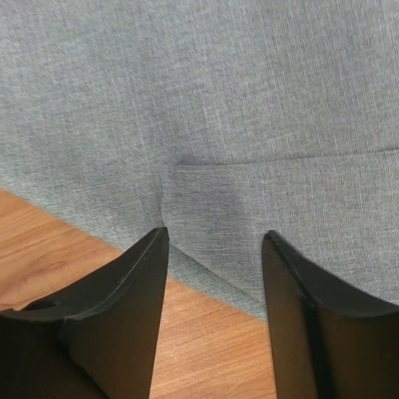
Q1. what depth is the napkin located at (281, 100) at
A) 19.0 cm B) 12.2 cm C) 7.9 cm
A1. A)

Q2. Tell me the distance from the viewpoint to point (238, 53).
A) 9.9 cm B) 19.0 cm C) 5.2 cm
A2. B)

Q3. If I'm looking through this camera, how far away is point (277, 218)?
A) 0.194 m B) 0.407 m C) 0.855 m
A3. A)

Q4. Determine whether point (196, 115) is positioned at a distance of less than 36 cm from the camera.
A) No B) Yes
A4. B)

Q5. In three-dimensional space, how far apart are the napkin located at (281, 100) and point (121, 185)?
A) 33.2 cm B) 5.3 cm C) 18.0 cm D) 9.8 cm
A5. D)

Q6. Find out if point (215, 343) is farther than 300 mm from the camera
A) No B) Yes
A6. A)

